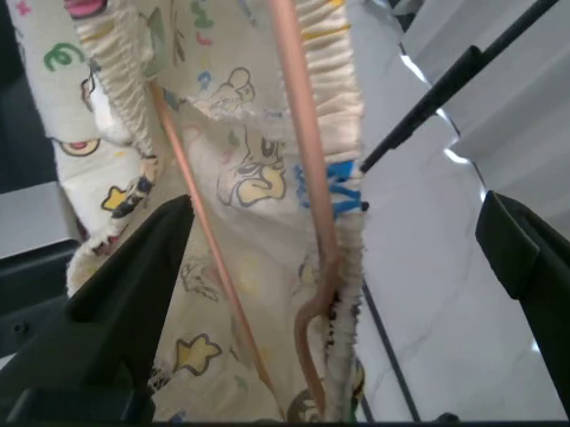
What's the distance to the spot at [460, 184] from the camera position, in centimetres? 150cm.
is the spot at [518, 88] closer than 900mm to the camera No.
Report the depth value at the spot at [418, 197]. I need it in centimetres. 142cm.
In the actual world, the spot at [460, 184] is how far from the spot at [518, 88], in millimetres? 402mm.
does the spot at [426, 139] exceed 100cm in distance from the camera Yes.
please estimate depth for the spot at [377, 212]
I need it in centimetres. 134cm.
